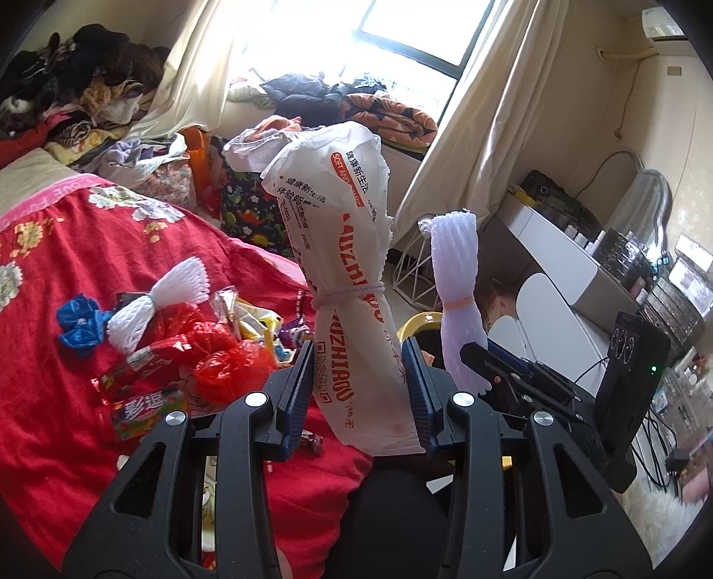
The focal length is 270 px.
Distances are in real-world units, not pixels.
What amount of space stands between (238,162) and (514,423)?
123.1 centimetres

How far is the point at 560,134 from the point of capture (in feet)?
3.508

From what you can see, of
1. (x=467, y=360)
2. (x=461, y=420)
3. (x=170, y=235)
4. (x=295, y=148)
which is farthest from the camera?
(x=170, y=235)

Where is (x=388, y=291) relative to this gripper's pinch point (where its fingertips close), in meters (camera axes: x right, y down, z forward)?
(0.176, 0.009, 1.336)

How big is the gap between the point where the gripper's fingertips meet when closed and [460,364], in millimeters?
116

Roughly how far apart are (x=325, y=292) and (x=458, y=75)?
2.321 m

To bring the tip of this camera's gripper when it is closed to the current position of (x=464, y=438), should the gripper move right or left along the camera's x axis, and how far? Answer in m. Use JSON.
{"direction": "right", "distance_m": 0.030}

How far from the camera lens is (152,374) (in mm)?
190

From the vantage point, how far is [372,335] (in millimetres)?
108

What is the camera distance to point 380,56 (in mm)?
1612

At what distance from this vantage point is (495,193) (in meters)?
1.196

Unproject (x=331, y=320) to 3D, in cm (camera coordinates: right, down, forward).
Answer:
(-1.0, 1.5, 11.1)

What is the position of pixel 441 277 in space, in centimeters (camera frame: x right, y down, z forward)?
(6.6, -0.5, 20.5)

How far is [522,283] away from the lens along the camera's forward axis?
1.447m

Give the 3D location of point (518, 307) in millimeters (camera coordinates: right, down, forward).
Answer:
(571, 87, 839)

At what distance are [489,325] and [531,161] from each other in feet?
3.155

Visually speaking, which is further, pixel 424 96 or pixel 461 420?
pixel 424 96

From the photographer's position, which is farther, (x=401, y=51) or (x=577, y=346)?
(x=401, y=51)

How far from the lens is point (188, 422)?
0.062 meters

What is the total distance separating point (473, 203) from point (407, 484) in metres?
1.230

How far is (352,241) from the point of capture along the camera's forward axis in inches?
4.36

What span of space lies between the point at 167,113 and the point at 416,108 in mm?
1424

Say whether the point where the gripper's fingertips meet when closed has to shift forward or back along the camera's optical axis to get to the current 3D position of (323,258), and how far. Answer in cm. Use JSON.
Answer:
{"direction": "back", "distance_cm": 1.9}

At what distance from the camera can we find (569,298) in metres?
0.596

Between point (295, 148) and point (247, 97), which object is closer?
point (295, 148)

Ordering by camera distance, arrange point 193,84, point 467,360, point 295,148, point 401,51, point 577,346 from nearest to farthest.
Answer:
point 295,148 < point 467,360 < point 577,346 < point 193,84 < point 401,51

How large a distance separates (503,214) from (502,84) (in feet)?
2.219
